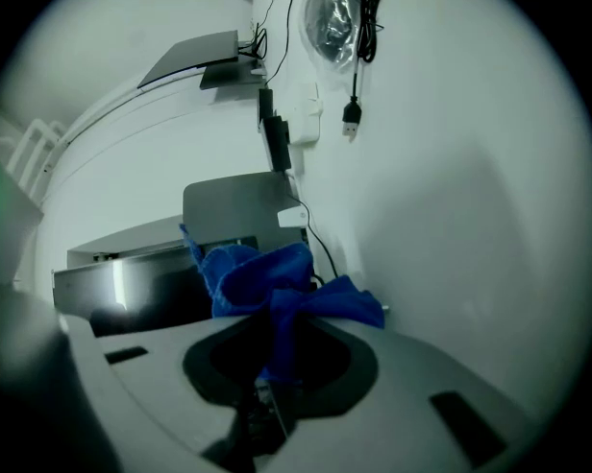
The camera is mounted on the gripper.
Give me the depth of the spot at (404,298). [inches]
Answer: approximately 4 inches
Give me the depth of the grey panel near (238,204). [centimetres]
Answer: approximately 28 centimetres
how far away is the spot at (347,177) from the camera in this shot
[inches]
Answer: approximately 6 inches
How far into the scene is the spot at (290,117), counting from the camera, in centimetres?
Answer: approximately 19 centimetres
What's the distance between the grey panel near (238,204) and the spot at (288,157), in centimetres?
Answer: approximately 14 centimetres
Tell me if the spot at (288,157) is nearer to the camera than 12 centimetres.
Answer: no
